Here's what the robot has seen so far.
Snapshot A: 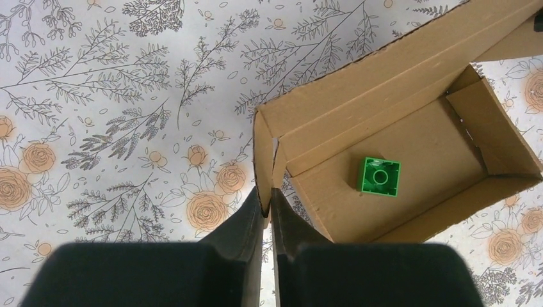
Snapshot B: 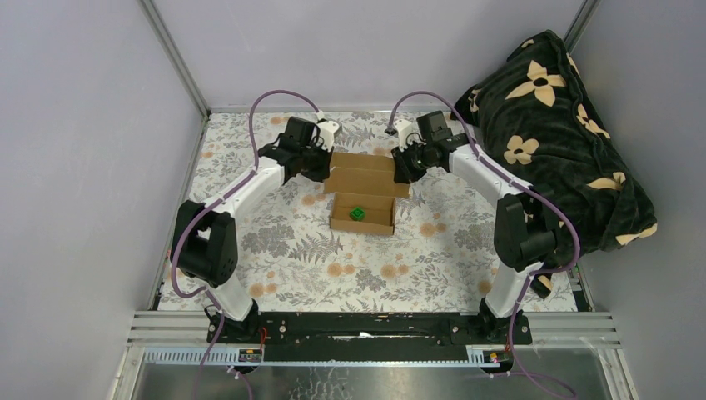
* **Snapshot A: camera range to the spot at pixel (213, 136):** 26.1 cm
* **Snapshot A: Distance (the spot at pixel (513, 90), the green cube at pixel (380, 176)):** 17.2 cm
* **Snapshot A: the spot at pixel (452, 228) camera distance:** 29.4 cm
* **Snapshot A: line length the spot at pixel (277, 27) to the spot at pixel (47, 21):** 20.2 cm
